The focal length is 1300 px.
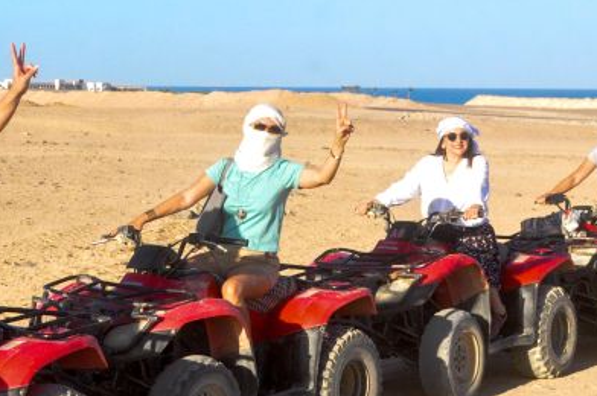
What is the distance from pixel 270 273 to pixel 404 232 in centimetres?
218

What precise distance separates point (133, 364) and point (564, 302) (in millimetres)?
4496

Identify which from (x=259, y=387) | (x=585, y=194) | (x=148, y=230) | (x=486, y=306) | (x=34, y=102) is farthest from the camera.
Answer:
(x=34, y=102)

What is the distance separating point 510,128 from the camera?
175 ft

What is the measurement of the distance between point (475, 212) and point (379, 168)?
21.1 m

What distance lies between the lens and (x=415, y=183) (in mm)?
10362

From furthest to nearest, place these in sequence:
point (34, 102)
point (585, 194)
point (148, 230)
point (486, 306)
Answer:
point (34, 102) > point (585, 194) > point (148, 230) > point (486, 306)

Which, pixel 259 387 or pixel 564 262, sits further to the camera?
pixel 564 262

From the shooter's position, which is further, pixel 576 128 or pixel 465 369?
pixel 576 128

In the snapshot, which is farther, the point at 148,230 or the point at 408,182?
the point at 148,230

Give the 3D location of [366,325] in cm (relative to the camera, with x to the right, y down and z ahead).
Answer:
(46, 87, 910)

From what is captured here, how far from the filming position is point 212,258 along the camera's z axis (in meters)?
8.26

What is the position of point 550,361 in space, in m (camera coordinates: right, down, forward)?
(1.95, 1.27, 10.50)

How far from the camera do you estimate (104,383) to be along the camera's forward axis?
7.29 meters

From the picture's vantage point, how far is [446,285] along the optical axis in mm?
9610

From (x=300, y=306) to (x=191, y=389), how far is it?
117 centimetres

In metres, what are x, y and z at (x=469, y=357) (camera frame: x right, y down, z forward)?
(1.22, 1.14, 9.58)

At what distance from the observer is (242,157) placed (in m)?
8.47

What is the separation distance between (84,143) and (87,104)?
72.3 feet

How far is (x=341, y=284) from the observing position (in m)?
8.71

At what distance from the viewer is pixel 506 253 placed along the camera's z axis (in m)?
10.4

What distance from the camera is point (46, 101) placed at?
58562 mm

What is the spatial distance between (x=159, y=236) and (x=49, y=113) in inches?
1105
